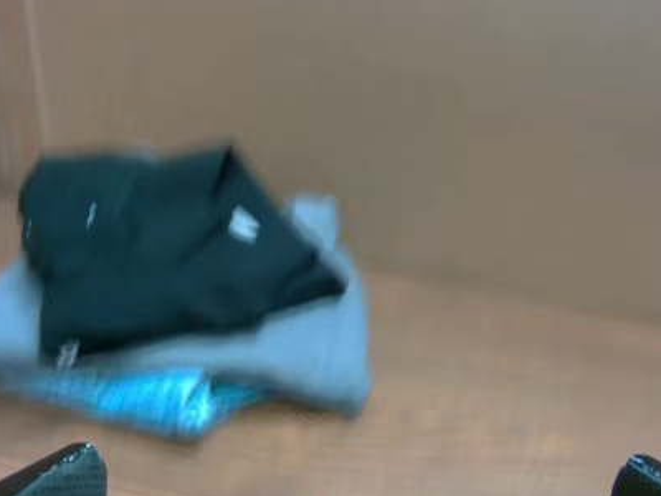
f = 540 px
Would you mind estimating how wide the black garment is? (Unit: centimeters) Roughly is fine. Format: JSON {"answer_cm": 19}
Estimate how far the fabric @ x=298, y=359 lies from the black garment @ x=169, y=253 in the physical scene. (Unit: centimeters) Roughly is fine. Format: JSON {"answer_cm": 11}
